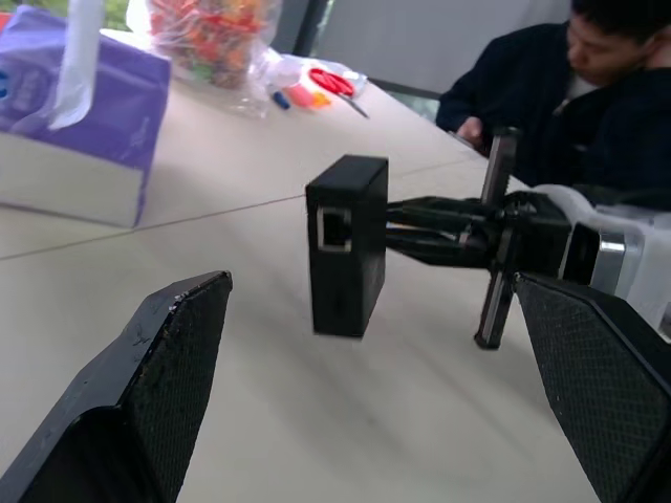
Of the pair the person located at column 566, row 84 and the spot at pixel column 352, row 85, the one farther out is the person located at column 566, row 84.
The distance of the spot at pixel column 645, row 36 from the spot at pixel column 159, row 397 is about 107.1 centimetres.
The estimated depth of the spot at pixel column 21, row 97 from the camera is 21.0 centimetres.
Of the pair the spot at pixel column 160, row 19 and the spot at pixel column 510, row 243, the one farther out is the spot at pixel column 160, row 19.
